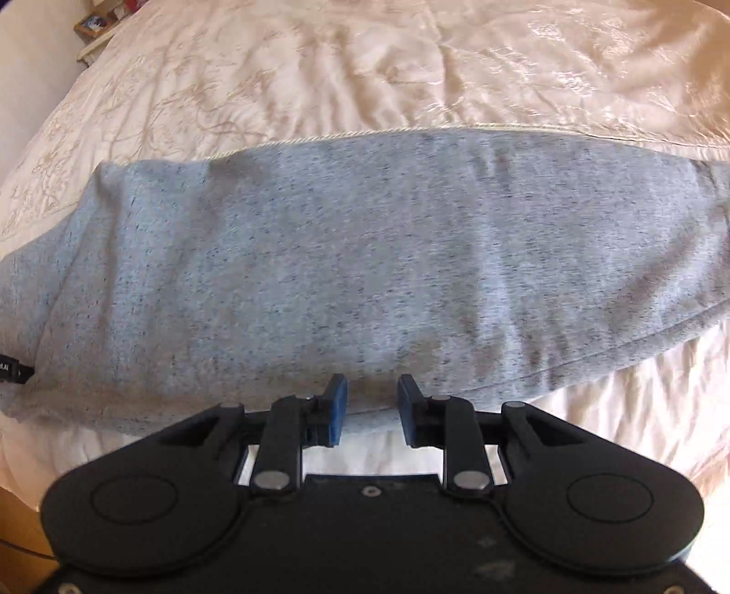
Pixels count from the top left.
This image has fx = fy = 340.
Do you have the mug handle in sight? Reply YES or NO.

NO

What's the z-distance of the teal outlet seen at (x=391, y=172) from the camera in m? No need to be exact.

Not found

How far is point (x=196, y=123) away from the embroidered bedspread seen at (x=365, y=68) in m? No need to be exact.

0.17m

